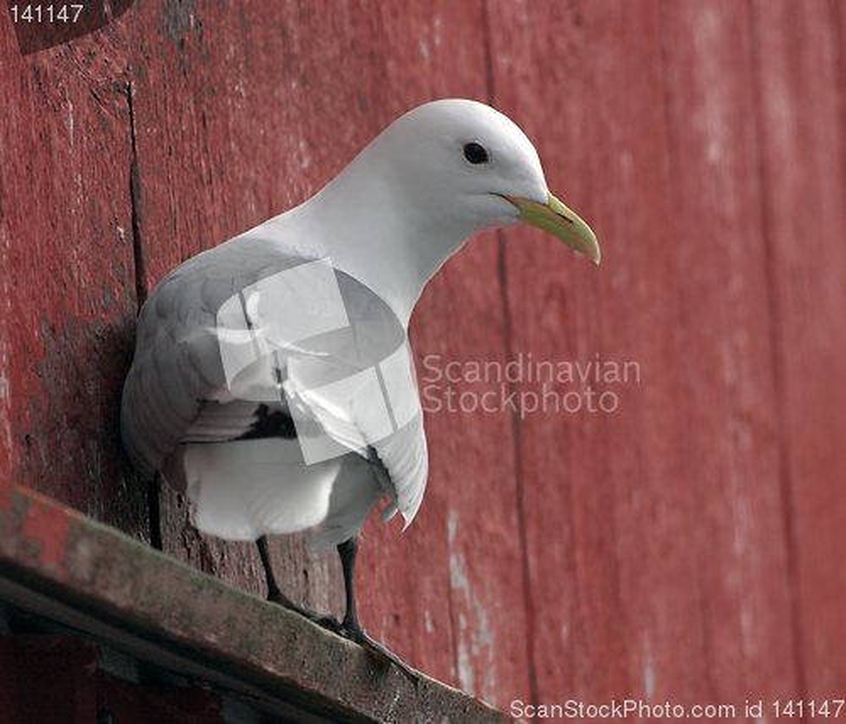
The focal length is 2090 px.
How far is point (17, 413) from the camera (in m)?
0.899
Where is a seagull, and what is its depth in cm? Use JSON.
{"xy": [324, 342], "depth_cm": 89.1}
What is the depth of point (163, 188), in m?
1.018
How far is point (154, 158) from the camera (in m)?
1.016
